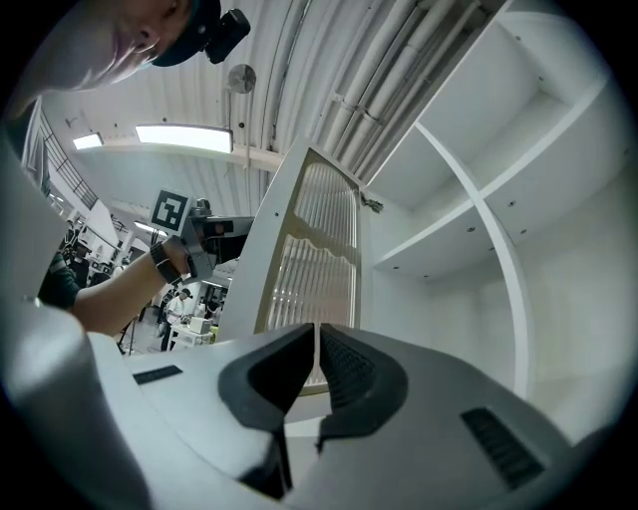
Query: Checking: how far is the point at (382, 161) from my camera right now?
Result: Approx. 102.4 cm
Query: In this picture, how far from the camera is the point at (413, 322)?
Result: Approx. 35.0 cm
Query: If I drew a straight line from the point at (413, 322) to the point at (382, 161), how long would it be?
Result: Approx. 114.6 cm
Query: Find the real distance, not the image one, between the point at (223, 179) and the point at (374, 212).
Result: Approx. 209.6 cm
